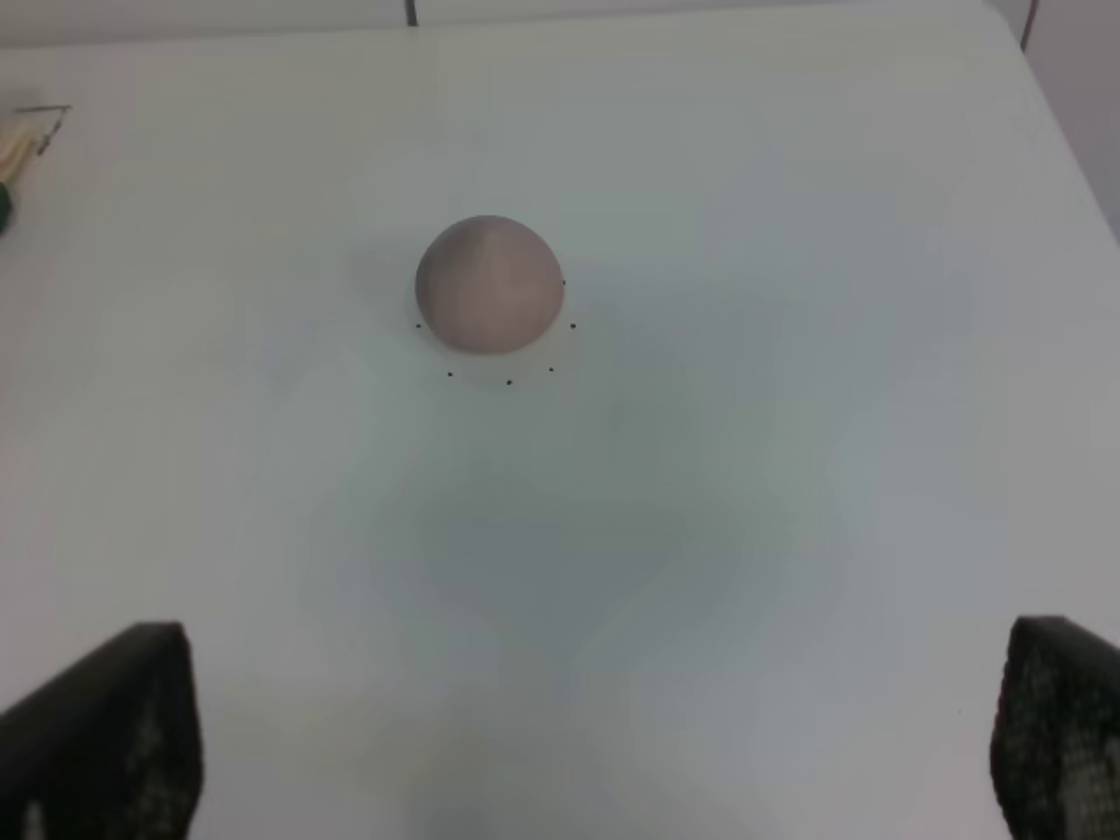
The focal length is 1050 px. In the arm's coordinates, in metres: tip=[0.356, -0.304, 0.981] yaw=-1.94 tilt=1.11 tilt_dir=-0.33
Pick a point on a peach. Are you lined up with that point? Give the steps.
Peach: at (490, 282)
Where the gripper would land, going straight down: below the picture
Error right in the picture: about -0.049 m
Error up in the picture: about 0.298 m
Picture right, in the arm's axes = (cos(yaw), sin(yaw)) = (cos(-1.94), sin(-1.94)) = (-0.361, -0.933)
Picture up, in the arm's axes = (-sin(yaw), cos(yaw)) = (0.933, -0.361)
Move = error right * picture right + error up * picture up = -0.049 * (-0.361, -0.933) + 0.298 * (0.933, -0.361) = (0.296, -0.062) m
Target = tip + move = (0.356, -0.304) + (0.296, -0.062) = (0.652, -0.366) m
Distance to move = sqrt(0.296^2 + (-0.062)^2) = 0.302 m
Lined up (within 0.02 m)? 0.302 >= 0.02, so no
